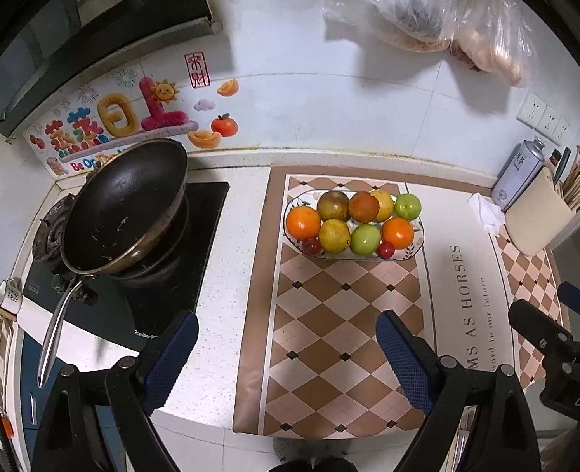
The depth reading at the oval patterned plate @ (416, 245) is 405mm.
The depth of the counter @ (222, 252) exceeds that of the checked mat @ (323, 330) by 84mm.
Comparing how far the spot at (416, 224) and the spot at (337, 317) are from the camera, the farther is the spot at (416, 224).
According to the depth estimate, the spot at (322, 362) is 327mm from the camera.
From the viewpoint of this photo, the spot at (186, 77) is 369mm away.
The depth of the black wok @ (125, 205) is 431mm.
